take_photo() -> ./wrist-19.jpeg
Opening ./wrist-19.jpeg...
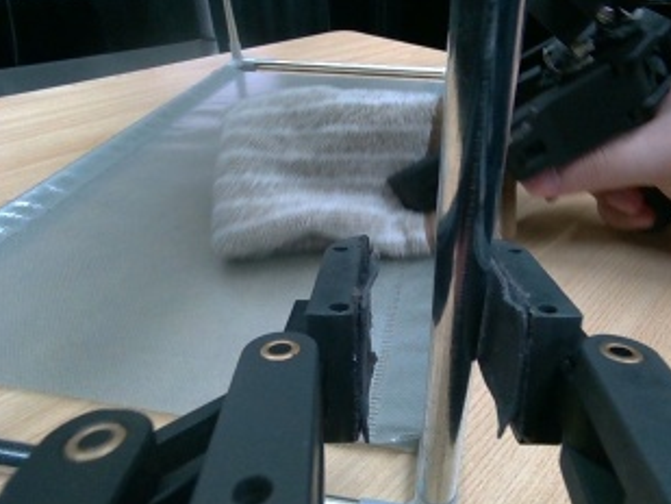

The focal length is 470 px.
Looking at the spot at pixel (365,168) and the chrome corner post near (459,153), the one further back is the spot at pixel (365,168).
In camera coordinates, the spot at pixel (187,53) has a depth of 71.8 inches.
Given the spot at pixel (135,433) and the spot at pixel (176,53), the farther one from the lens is the spot at pixel (176,53).
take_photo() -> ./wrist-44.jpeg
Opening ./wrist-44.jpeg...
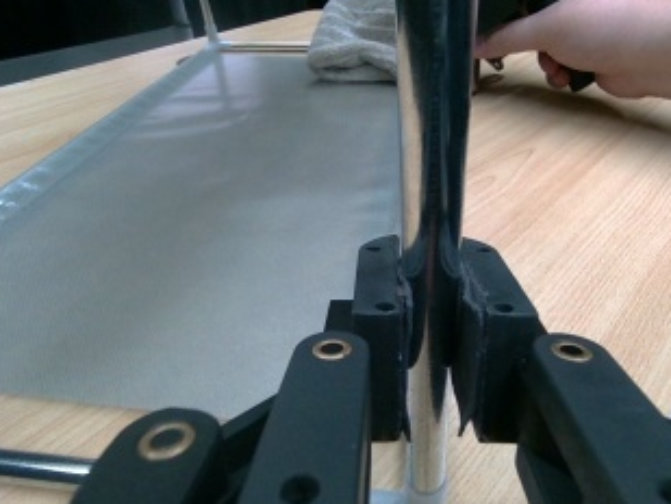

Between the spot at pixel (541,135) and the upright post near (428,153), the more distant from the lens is the spot at pixel (541,135).
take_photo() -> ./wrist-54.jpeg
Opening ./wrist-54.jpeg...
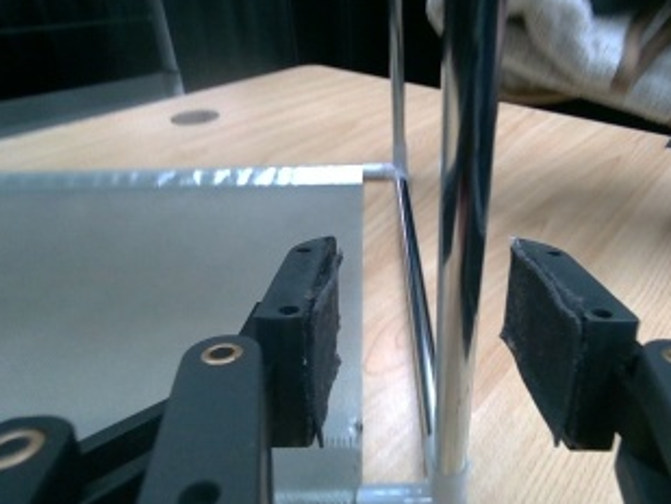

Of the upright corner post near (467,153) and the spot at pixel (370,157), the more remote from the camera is the spot at pixel (370,157).
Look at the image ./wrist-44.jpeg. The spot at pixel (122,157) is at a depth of 13.7 inches.
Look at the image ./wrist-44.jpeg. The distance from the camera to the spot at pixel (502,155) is 12.3 inches.
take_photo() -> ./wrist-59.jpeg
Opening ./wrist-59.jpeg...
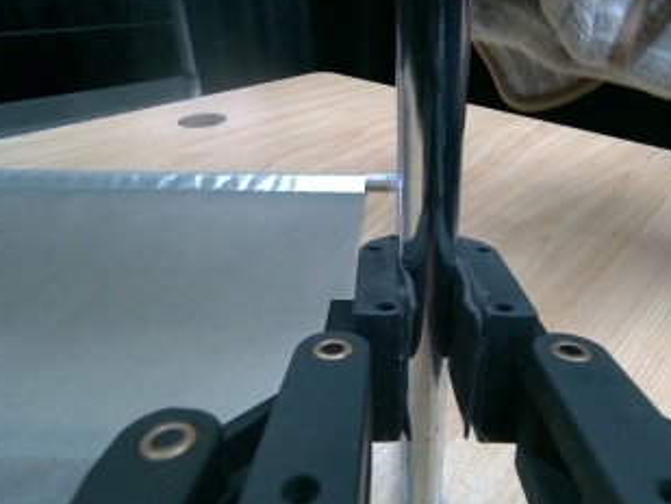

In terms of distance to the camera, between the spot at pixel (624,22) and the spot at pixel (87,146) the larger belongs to the spot at pixel (87,146).
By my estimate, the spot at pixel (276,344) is 8.9 inches from the camera.
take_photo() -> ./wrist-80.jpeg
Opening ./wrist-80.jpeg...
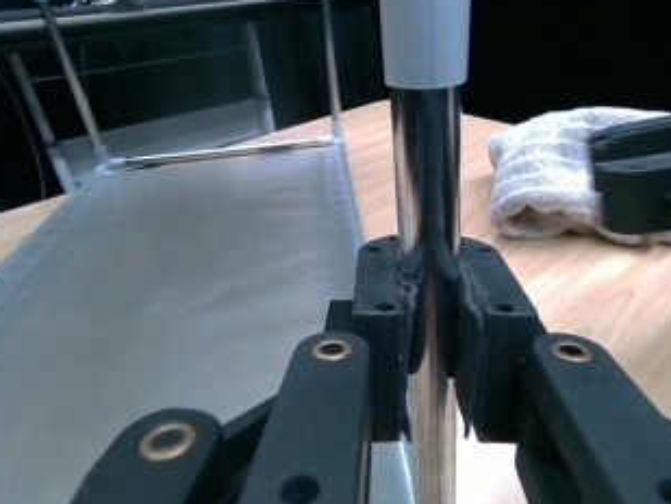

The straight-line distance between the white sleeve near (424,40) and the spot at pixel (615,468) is 2.5 inches.
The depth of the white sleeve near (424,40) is 2.9 inches.
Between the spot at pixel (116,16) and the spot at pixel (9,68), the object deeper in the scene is the spot at pixel (9,68).
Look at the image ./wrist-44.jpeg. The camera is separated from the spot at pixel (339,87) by 17.0 inches.
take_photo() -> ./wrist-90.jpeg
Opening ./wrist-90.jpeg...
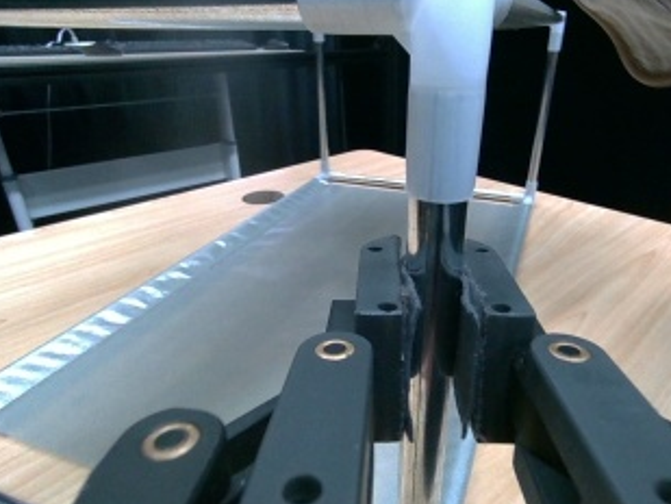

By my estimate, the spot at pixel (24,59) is 49.0 inches from the camera.
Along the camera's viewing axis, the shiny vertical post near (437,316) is 3.6 inches out.
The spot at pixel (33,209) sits 63.4 inches from the camera.
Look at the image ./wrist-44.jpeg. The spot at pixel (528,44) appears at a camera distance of 13.1 inches.
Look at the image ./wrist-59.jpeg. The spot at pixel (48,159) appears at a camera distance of 16.9 inches.
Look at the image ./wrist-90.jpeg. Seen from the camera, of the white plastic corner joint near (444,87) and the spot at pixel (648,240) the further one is the spot at pixel (648,240).
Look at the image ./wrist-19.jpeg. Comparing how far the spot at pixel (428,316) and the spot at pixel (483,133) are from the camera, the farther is the spot at pixel (428,316).
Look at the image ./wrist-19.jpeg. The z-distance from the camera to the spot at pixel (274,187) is 9.9 inches.
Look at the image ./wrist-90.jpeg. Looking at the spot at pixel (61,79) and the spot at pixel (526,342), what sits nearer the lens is the spot at pixel (526,342).
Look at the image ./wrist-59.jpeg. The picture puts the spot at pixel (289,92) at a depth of 24.2 inches.
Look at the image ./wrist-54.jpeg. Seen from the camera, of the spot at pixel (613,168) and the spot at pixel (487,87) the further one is the spot at pixel (613,168).
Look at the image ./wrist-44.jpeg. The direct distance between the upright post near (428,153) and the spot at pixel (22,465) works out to 6.9 inches.
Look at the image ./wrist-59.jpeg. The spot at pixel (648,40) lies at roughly 8.6 inches from the camera.
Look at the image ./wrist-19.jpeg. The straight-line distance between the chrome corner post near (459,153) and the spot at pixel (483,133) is 0.2 inches.
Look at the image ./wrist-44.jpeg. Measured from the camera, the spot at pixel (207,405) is 7.1 inches away.
